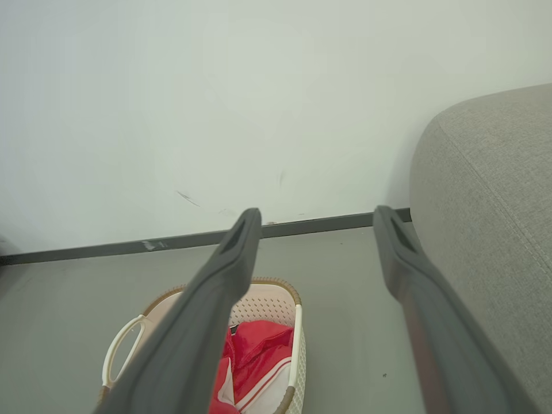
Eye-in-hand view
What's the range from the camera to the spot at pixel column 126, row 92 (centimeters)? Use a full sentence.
The spot at pixel column 126, row 92 is at a depth of 57.0 centimeters.

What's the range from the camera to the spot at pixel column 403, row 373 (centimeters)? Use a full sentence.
The spot at pixel column 403, row 373 is at a depth of 44.6 centimeters.

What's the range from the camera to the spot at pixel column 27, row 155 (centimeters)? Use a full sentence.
The spot at pixel column 27, row 155 is at a depth of 71.2 centimeters.

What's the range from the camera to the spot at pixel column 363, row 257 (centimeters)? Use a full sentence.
The spot at pixel column 363, row 257 is at a depth of 64.4 centimeters.

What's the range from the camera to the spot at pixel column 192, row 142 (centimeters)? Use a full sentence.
The spot at pixel column 192, row 142 is at a depth of 62.1 centimeters.

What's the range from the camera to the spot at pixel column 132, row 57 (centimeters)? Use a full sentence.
The spot at pixel column 132, row 57 is at a depth of 52.3 centimeters.

